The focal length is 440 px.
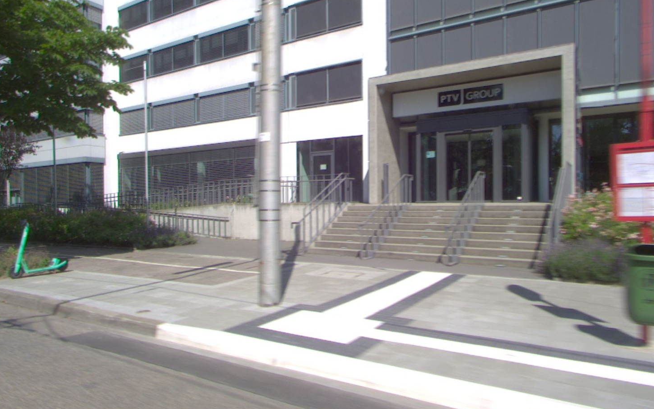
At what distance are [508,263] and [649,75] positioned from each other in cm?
578

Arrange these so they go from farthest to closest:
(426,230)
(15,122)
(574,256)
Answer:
(15,122), (426,230), (574,256)

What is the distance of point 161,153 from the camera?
25.7 meters

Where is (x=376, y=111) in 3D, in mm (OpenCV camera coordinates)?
(1745, -3139, 15338)

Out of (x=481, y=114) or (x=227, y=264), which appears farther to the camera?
(x=481, y=114)

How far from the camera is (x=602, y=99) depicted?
44.1 ft

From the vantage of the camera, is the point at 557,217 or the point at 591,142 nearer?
the point at 557,217

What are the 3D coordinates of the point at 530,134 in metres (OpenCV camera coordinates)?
(7.14, -2.34, 15.21)

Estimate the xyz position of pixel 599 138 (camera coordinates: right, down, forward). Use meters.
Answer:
(11.49, -2.65, 18.28)

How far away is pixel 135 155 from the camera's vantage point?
27189 mm

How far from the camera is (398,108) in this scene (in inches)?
636

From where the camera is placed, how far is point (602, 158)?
18186mm

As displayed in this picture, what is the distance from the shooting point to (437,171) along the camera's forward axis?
49.7ft

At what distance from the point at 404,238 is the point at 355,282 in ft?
11.9

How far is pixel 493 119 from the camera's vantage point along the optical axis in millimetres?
14202

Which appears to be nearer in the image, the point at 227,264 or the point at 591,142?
the point at 227,264

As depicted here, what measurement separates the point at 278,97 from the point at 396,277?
12.9ft

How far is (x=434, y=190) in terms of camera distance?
15.3 meters

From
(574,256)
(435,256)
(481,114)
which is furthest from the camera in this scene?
(481,114)

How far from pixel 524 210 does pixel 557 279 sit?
3.80 m

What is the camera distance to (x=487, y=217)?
11218 mm

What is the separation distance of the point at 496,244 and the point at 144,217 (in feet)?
41.4

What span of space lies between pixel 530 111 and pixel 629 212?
11103mm
